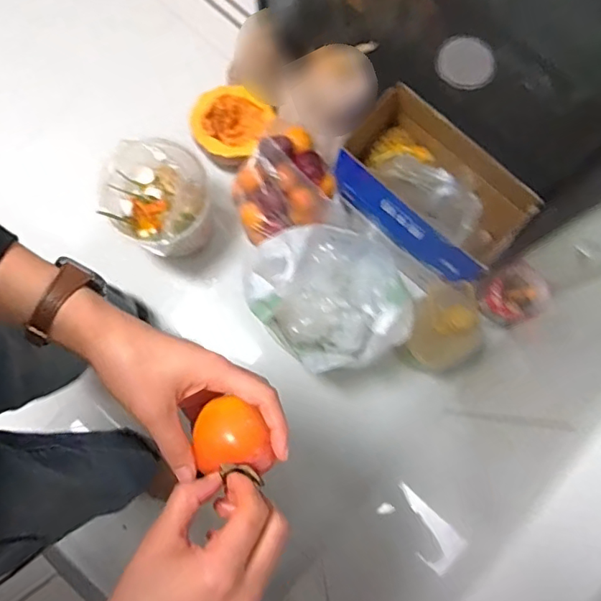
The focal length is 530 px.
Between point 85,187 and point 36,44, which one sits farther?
point 85,187

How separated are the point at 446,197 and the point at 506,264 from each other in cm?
23.4

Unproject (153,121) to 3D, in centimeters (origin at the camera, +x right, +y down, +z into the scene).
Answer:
(-59.4, -72.2, 214.9)

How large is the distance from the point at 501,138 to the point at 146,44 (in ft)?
4.789

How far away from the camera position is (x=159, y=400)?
355mm

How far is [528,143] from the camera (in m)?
1.182

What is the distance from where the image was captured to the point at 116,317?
36.0cm

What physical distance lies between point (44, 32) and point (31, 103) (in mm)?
277

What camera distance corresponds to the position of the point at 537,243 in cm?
105.6

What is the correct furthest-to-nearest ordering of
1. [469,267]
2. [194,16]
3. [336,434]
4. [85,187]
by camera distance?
[85,187] → [194,16] → [336,434] → [469,267]

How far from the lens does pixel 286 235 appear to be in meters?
1.117

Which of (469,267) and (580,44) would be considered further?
(580,44)

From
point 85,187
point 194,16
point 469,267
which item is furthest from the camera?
point 85,187

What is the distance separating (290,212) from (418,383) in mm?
546

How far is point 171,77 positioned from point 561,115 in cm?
149.0

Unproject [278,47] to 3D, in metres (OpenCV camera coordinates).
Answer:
(-0.061, -0.718, 1.511)

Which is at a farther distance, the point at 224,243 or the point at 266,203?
the point at 224,243

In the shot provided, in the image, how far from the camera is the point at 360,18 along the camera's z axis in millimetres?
1314

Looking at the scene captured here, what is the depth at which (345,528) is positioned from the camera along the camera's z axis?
48.68 inches

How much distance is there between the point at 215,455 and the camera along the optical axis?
0.368m

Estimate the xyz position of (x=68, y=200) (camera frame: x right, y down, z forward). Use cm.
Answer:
(-98.0, -42.2, 225.2)

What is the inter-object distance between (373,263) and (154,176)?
0.569 metres

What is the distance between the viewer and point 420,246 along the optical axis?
1.158m
